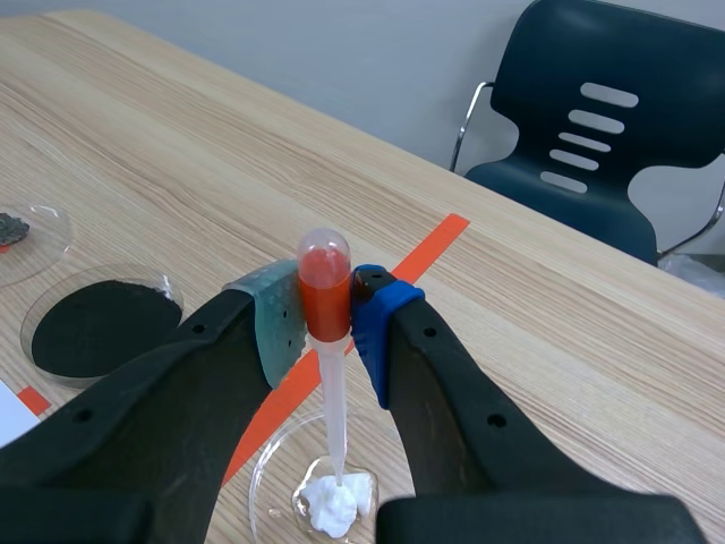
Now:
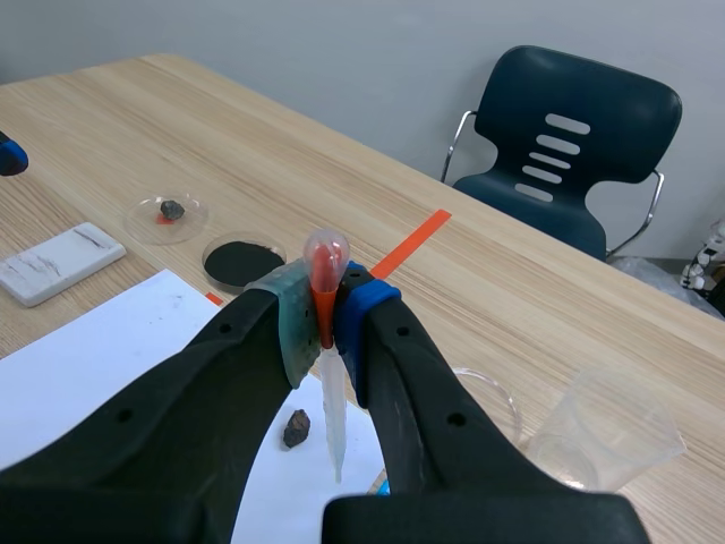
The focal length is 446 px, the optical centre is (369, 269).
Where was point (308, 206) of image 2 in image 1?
[243, 215]
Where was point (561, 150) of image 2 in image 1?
[600, 128]
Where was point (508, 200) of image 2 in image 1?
[532, 192]
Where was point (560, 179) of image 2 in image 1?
[597, 165]
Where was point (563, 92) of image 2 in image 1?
[605, 54]
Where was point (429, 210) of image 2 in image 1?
[436, 215]
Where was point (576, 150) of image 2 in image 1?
[619, 128]
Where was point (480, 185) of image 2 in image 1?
[498, 175]
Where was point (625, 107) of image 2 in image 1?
[688, 69]
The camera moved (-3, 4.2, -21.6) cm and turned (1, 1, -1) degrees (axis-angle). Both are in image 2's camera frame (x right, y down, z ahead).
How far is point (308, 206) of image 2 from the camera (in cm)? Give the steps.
In image 1: (243, 215)
Lens distortion: small
Corrected for the turn = (243, 215) rotated by (-1, -1, 1) degrees = (236, 220)
Disparity in x = 236 - 308 = -72 px
Pixels from centre = 236 - 369 = -133 px
Depth = (focal length * move right - pixels from centre * move ahead) / disparity = (446 * (-3) - (-133) * (-21.6)) / (-72) = (-1338 - 2872.8) / (-72) = -4210.8 / (-72) = 58.5 cm
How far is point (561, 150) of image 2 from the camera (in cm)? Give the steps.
In image 1: (600, 128)
Lens distortion: small
Corrected for the turn = (600, 128) rotated by (-1, -1, 1) degrees = (591, 142)
Disparity in x = 591 - 561 = 30 px
Pixels from centre = 591 - 369 = 222 px
Depth = (focal length * move right - pixels from centre * move ahead) / disparity = (446 * (-3) - 222 * (-21.6)) / 30 = (-1338 - (-4795.2)) / 30 = 3457.2 / 30 = 115.2 cm
